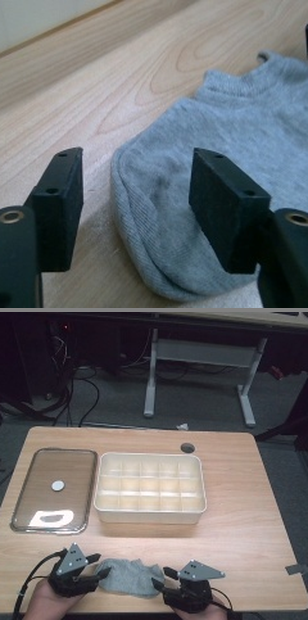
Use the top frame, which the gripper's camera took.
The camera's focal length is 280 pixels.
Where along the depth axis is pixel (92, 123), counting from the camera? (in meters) about 0.145m
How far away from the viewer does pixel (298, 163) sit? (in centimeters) about 13.7cm
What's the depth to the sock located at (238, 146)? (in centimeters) about 13.4cm
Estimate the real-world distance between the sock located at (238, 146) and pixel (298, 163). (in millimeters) about 28mm
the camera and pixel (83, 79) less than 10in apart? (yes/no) yes
